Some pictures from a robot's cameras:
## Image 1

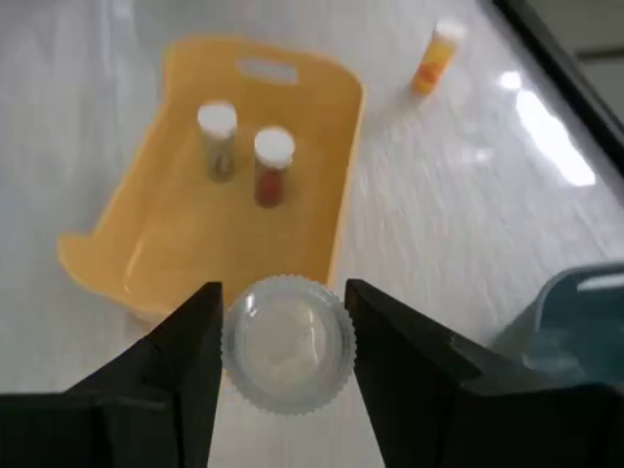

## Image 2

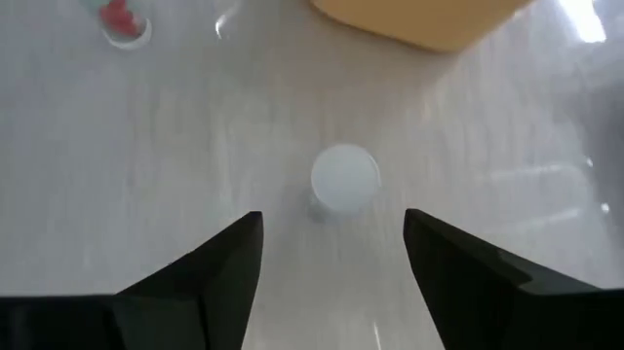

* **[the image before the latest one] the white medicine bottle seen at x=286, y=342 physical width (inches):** 1.1
